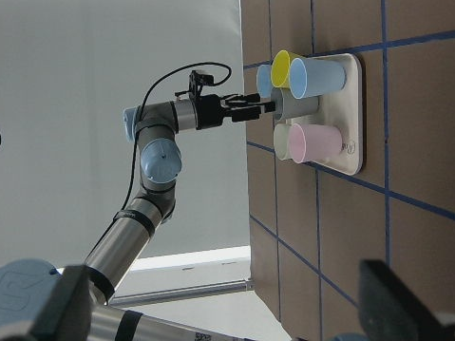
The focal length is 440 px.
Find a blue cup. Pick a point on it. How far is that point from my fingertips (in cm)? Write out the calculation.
Where the fingertips would meet: at (221, 272), depth ~ 16.0 cm
Blue cup: at (314, 77), depth ~ 80.2 cm
Forward = object depth - fingertip depth = 80.2 - 16.0 = 64.2 cm
Right of the fingertips ~ 21.6 cm
Down from the fingertips ~ -12.2 cm
Distance = sqrt(forward**2 + right**2 + down**2) = sqrt(64.2**2 + 21.6**2 + (-12.2)**2) = 68.8 cm
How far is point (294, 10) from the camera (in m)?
1.017
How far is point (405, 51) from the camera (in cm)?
65.7
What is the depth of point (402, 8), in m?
0.658
